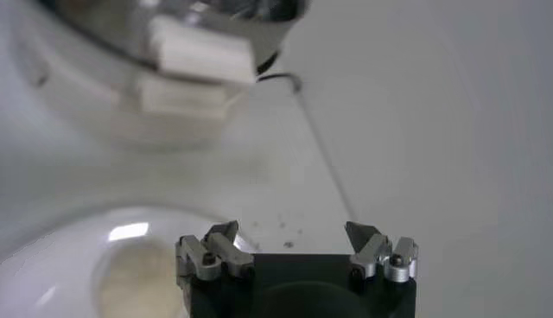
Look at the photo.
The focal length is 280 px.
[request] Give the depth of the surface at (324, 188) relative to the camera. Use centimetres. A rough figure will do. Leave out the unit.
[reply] 45
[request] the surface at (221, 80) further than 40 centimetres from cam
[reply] no
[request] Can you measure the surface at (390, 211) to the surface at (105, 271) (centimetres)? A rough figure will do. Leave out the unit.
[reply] 42
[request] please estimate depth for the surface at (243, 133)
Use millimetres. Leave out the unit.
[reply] 415
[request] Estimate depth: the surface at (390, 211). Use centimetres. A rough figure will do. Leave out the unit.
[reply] 49
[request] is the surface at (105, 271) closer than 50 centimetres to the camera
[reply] yes
